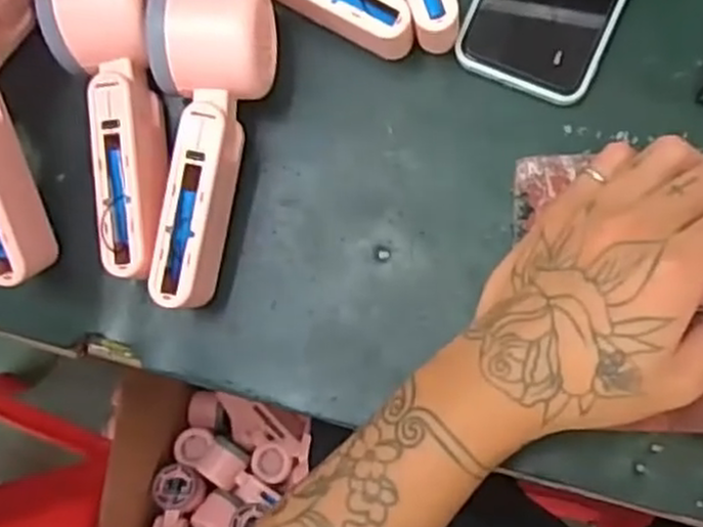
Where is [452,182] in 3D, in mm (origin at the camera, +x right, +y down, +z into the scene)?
(56, -43, 415)

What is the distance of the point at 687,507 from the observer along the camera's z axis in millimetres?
374

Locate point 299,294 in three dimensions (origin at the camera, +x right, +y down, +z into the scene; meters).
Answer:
(-0.027, 0.018, 0.429)

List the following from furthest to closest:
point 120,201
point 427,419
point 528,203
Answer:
1. point 120,201
2. point 528,203
3. point 427,419

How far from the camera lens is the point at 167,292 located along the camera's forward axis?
39.8cm

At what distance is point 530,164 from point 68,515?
767mm

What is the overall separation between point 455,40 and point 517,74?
0.038 meters

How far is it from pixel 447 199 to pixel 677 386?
163 mm

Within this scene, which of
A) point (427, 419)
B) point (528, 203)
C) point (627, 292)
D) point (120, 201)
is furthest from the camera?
point (120, 201)

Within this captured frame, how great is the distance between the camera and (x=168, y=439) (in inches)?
41.23

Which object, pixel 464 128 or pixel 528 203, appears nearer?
pixel 528 203

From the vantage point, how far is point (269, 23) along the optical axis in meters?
0.415

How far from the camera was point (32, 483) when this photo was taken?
2.952 ft

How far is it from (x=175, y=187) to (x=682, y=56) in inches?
10.76

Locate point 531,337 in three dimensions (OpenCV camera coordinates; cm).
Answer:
(7.5, 3.1, 31.5)

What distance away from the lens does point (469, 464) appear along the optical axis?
32.4cm

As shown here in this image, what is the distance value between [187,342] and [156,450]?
0.643m

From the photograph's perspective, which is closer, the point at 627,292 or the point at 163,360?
the point at 627,292

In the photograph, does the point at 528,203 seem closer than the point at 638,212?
No

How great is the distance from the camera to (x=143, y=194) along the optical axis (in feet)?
1.326

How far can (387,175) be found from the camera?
42.6cm

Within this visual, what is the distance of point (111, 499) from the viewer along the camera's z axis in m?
0.920
